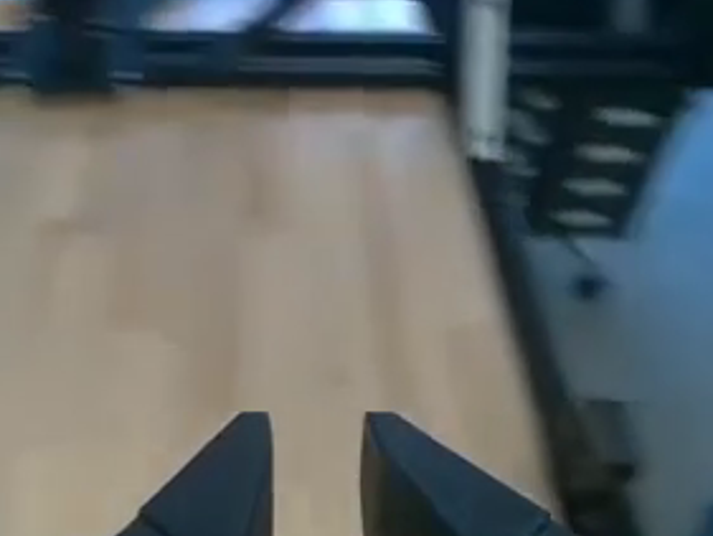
How far away does the spot at pixel x=313, y=115 sit from the point where this was shot in inches? Digits only.
Answer:
30.6
how much further back is the spot at pixel x=584, y=39 compared to the spot at pixel x=92, y=524
I need it in inches. Digits only.
Answer:
14.8
For this image, determine the depth of the spot at pixel x=308, y=143. I need it in inches. Digits only.
Answer:
29.3
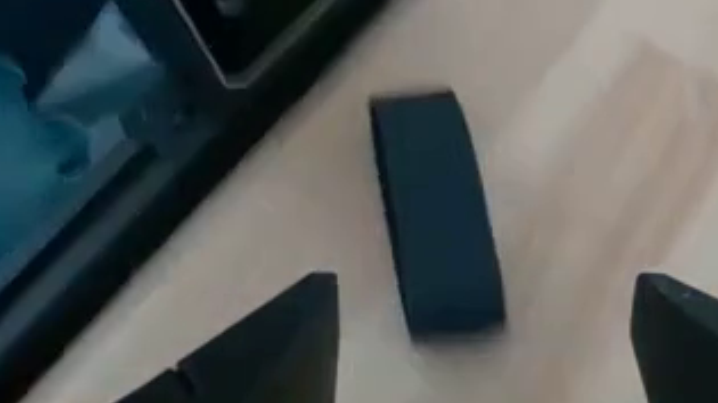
How far away does the spot at pixel x=637, y=267 sit from the point where this was shot in inches? Digits only.
Answer:
6.1
For this image, determine the depth of the spot at pixel x=598, y=399. I need it in inches. Digits only.
Answer:
5.7
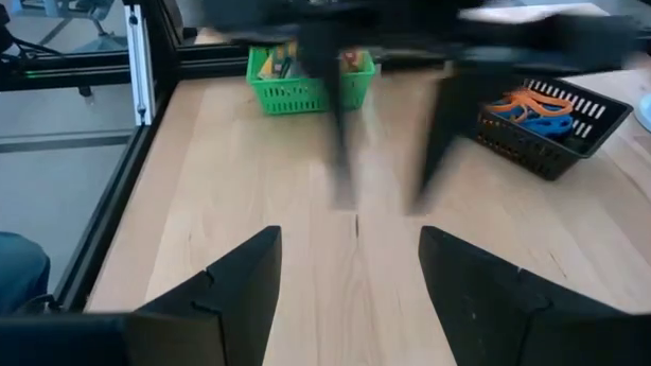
How far away does the spot at pixel x=309, y=201 sit from the point where this was shot in inches? Digits only.
Answer:
13.7
For this image, determine the depth of the spot at pixel x=60, y=137. I need it in inches. Digits only.
Answer:
67.7
